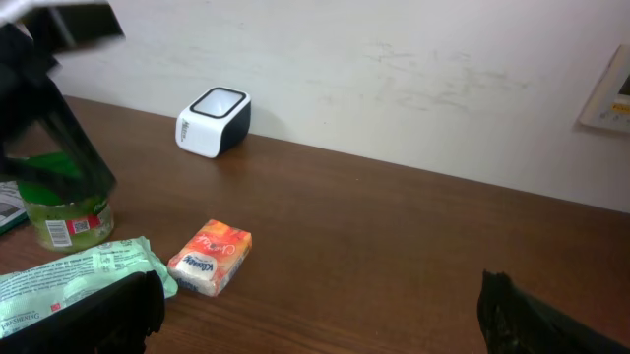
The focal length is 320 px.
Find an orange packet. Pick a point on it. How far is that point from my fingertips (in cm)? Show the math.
Where the fingertips would meet: at (311, 293), depth ≈ 9.5 cm
Orange packet: at (204, 265), depth ≈ 29.6 cm
Forward = object depth - fingertip depth = 29.6 - 9.5 = 20.1 cm
Right of the fingertips ≈ -10.0 cm
Down from the fingertips ≈ 4.9 cm
Distance = √(forward² + right² + down²) = √(20.1² + (-10.0)² + 4.9²) = 23.0 cm
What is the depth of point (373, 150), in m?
0.628
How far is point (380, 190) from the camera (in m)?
0.526
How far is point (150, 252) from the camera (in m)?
0.302
